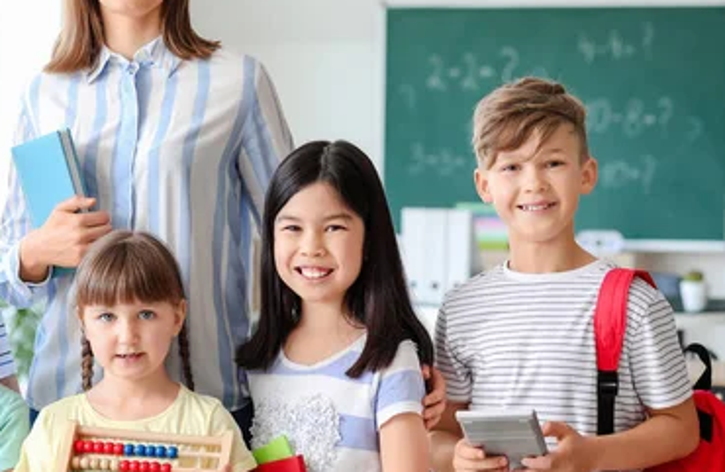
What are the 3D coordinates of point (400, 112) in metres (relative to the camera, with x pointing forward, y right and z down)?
(7.56, 0.19, -0.62)

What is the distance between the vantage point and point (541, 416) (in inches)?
84.9

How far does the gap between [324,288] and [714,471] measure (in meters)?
0.60

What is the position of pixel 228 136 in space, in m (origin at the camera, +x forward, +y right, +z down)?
(2.21, -0.20, -0.15)

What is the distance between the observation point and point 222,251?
87.1 inches

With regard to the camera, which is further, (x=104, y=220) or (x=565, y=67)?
(x=565, y=67)

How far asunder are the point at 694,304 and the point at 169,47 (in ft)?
15.0

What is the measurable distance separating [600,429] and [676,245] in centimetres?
544

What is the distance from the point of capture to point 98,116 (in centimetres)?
222

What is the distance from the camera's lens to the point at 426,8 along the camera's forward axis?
743 centimetres

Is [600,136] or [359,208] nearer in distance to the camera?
[359,208]

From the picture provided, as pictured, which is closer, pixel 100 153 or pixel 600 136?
pixel 100 153

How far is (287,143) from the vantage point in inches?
89.6

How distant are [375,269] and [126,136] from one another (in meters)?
0.42

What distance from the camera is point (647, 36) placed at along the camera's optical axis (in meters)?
7.30

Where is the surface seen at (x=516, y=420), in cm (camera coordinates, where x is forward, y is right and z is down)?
(193, 19, 23)

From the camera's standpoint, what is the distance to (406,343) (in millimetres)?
2126

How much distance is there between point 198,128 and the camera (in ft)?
7.17

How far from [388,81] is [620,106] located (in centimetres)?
114

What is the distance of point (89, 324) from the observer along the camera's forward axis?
206 centimetres

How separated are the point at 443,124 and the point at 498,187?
5.33m
